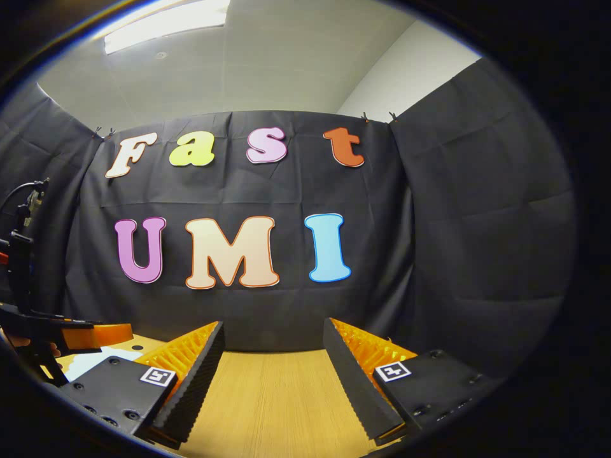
[request] ok so the spot at pixel (x=378, y=126) and the spot at pixel (x=172, y=260), which one is further away from the camera in this shot
[reply] spot at pixel (x=378, y=126)
[request] The spot at pixel (x=172, y=104) and the spot at pixel (x=349, y=123): which is further from the camera?
[reply] spot at pixel (x=172, y=104)
[request] Guess how far the spot at pixel (x=262, y=358) is from the lens. Give it in m. Number only.
[reply] 0.641
[request] I'm checking: the spot at pixel (x=299, y=232) further than 0.6 m from the camera?
[reply] Yep.
[request] Check: the spot at pixel (x=375, y=235) nearer than 0.51 m to camera?
[reply] Nope.
